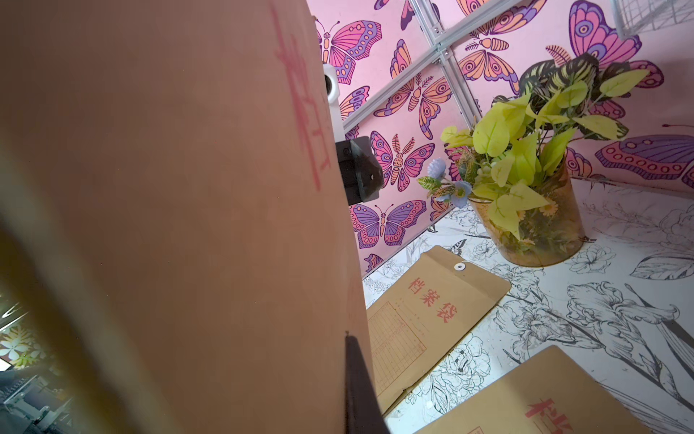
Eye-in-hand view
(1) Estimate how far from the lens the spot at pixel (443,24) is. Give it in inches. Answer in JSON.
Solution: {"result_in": 25.0}
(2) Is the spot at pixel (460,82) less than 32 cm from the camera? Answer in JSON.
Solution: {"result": false}
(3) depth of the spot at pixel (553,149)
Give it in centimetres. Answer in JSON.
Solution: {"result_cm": 38.8}
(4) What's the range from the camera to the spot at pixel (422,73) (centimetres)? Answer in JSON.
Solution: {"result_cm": 71.1}
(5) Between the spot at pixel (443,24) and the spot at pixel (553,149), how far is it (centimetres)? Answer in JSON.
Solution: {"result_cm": 44.6}
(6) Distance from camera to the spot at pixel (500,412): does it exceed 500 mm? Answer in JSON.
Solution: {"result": false}
